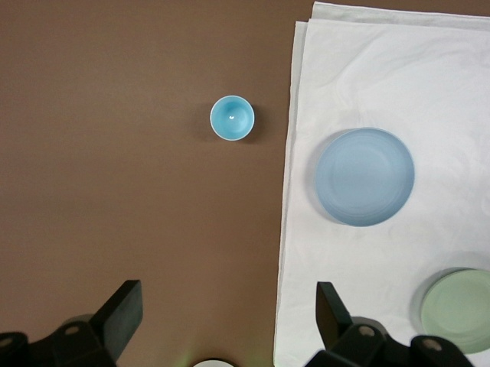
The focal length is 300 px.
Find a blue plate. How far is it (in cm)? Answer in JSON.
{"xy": [364, 176], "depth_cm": 59.8}
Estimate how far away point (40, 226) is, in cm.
63.9
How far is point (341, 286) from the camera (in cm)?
64.6
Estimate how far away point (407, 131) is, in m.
0.586
